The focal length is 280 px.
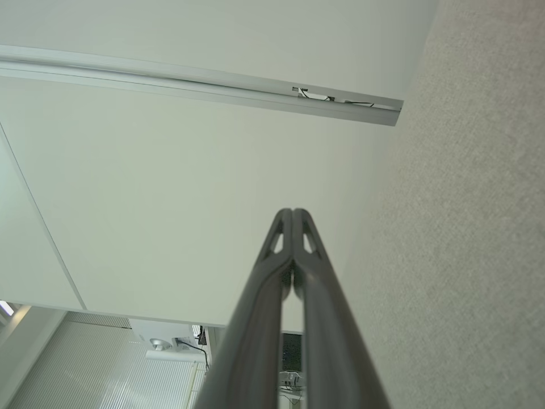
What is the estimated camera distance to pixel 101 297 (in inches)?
46.06

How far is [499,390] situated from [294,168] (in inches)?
25.21

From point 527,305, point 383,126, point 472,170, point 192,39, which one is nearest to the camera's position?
point 527,305

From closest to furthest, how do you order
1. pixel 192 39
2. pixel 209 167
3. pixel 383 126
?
pixel 192 39
pixel 383 126
pixel 209 167

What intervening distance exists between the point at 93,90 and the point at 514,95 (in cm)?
79.0

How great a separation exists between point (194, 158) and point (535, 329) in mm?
739

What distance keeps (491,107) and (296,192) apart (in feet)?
2.047

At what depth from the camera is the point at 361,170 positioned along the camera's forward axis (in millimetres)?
730

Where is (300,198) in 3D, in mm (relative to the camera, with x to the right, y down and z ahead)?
(80, -19, 805)

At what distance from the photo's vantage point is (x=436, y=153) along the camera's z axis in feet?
0.786

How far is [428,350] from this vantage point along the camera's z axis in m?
0.216

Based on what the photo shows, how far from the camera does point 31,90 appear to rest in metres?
0.681

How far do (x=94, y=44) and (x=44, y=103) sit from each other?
0.714 ft

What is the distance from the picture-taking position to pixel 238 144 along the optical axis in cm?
72.2

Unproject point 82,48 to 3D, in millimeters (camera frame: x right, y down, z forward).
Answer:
(-409, -336, 613)

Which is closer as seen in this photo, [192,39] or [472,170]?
[472,170]

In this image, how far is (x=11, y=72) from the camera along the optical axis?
657mm

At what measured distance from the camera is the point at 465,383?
17.3cm

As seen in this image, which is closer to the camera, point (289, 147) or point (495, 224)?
point (495, 224)

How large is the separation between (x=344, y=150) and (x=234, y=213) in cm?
37.9

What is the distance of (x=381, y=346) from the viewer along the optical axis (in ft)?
0.983

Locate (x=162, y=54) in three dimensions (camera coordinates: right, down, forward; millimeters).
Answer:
(-236, -322, 606)

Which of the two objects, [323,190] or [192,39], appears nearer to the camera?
[192,39]
